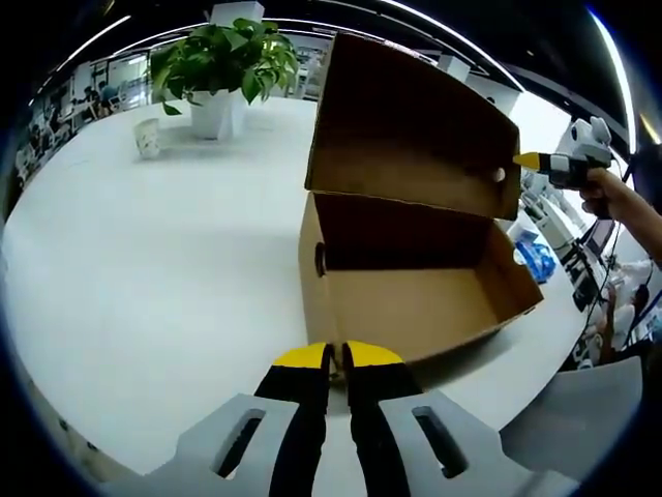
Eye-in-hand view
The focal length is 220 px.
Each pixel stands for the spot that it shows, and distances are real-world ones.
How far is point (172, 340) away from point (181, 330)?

About 0.6 inches.

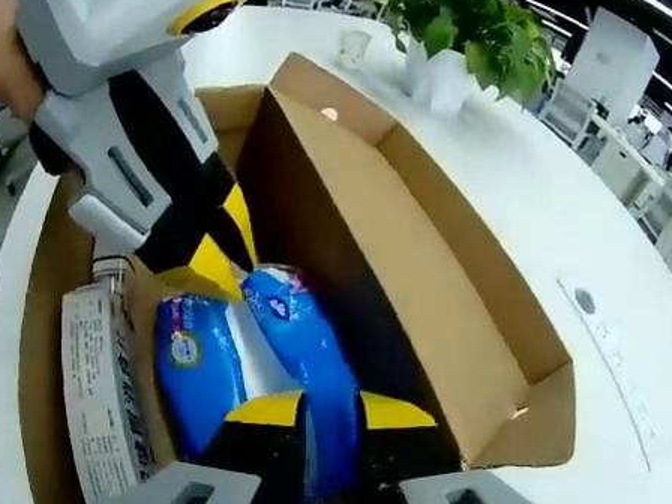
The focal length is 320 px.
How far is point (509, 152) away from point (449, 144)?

About 6.6 inches.

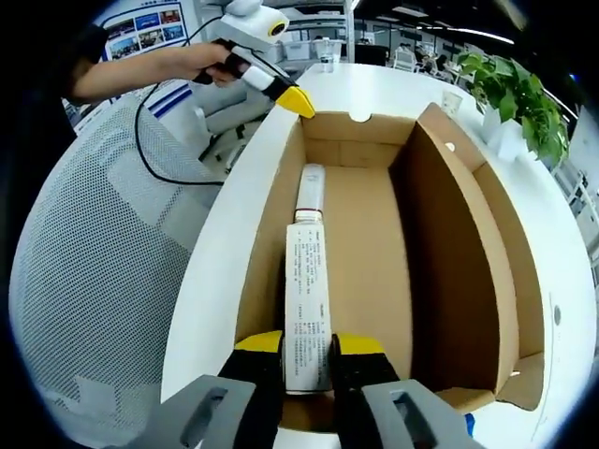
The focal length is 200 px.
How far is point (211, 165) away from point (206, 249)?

About 70.7 inches.

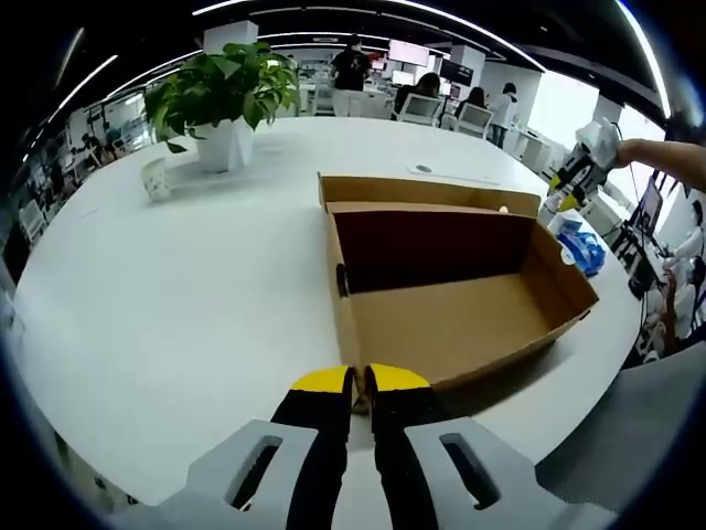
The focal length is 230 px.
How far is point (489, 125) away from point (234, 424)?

About 148.8 inches.

